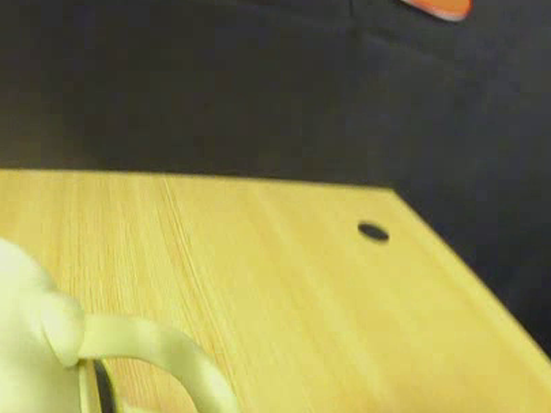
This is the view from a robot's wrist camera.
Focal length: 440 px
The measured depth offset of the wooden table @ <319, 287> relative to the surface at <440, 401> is 139 millimeters.
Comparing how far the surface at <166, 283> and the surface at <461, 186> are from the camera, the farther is the surface at <461, 186>.
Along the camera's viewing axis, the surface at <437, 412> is 411 millimeters out.
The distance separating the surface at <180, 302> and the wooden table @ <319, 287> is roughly 189 millimeters.
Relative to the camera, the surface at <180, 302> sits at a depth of 481 millimeters.
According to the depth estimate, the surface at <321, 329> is 498 millimeters from the camera.
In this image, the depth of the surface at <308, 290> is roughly 556 millimeters.
